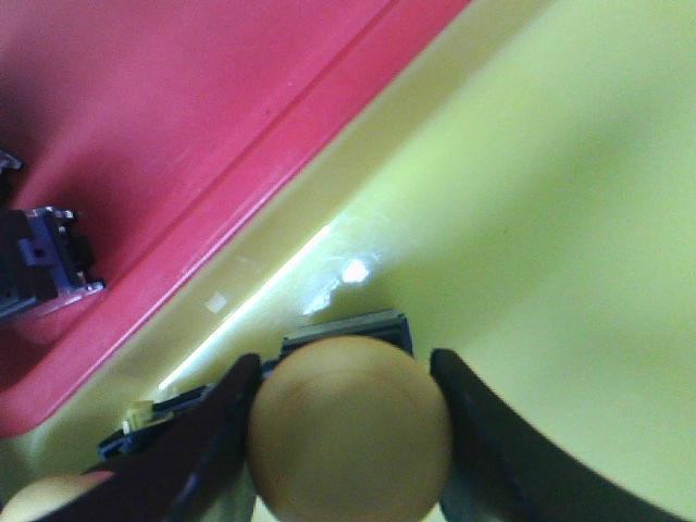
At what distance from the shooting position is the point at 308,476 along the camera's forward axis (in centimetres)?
8.9

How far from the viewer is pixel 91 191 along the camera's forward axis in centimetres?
18.9

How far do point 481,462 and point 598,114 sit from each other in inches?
5.09

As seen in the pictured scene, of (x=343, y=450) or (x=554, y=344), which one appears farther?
(x=554, y=344)

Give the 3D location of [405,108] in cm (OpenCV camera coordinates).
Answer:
(1.9, -4.4, 16.8)

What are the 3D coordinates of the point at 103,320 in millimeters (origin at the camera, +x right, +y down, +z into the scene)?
(-71, 21, 160)

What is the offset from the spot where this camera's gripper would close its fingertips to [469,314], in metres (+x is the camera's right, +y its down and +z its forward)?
(0.038, -0.010, 0.060)

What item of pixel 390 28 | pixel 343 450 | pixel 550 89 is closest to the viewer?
pixel 343 450

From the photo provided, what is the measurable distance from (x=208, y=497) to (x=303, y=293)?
112 mm

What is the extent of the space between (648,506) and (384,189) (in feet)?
0.418

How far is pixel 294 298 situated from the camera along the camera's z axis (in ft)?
0.601

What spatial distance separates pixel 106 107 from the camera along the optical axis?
7.39 inches

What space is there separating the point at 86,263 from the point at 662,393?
0.632 feet

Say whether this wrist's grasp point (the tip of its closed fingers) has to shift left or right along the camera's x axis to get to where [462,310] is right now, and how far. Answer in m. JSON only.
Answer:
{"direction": "right", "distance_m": 0.036}

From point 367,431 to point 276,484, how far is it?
0.056 ft

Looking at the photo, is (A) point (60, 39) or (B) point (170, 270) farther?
(A) point (60, 39)

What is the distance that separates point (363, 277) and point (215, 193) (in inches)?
2.24

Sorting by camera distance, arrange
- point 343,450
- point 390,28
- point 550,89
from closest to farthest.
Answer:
point 343,450 < point 390,28 < point 550,89

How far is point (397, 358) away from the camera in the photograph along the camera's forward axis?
0.096 m

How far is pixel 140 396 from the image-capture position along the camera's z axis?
7.37 inches

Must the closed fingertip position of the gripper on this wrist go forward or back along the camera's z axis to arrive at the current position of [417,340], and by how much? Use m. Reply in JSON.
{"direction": "forward", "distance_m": 0.062}

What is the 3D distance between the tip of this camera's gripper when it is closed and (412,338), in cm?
6.5

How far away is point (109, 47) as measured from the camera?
7.36 inches

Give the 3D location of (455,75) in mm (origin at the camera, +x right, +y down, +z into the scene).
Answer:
(35, -55, 171)

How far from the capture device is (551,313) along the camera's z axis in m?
0.173

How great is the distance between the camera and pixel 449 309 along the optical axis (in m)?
0.177

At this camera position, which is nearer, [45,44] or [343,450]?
[343,450]
